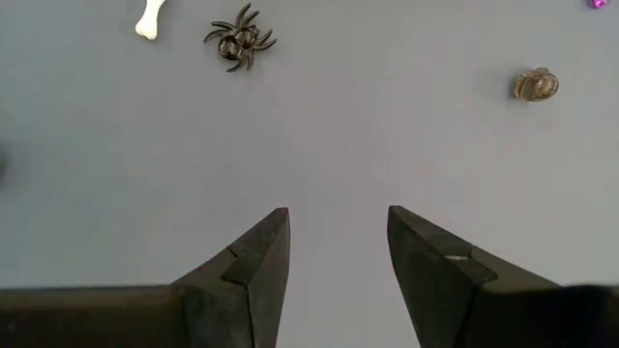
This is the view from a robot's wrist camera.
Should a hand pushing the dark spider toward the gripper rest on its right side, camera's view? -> No
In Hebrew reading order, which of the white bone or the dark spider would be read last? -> The white bone
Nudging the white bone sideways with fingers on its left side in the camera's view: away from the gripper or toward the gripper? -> Toward the gripper
